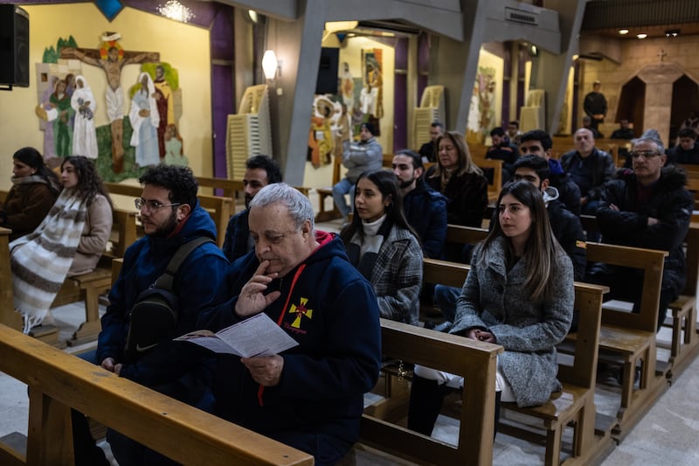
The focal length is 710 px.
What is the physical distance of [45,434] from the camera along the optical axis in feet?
7.30

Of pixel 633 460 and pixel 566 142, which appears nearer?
pixel 633 460

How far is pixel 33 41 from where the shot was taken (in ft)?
28.3

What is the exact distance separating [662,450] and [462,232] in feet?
6.17

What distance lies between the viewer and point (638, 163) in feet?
14.9

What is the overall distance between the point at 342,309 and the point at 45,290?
3.37 metres

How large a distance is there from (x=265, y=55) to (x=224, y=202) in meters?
4.92

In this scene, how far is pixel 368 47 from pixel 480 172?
368 inches

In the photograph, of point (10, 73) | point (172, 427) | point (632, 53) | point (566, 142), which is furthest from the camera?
point (632, 53)

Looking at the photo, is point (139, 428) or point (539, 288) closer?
point (139, 428)

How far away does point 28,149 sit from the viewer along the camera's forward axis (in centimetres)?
535

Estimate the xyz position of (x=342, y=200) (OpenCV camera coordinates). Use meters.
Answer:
(-0.09, -0.43, 9.52)

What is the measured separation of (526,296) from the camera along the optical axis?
3.07m

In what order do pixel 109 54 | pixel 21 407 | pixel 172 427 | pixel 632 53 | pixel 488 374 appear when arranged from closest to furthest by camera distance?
pixel 172 427 < pixel 488 374 < pixel 21 407 < pixel 109 54 < pixel 632 53

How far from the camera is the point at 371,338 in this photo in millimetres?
2221

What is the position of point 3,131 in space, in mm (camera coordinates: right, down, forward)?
(-4169, -1223, 8555)

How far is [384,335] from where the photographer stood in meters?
2.58

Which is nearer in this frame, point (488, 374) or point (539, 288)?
point (488, 374)

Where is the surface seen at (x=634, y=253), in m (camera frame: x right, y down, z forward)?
(1.62, 0.11, 4.04)

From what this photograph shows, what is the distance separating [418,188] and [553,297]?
1.70 m

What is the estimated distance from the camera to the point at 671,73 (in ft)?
66.4

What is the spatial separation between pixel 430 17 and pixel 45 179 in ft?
27.9

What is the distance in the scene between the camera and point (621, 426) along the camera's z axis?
3.68 metres
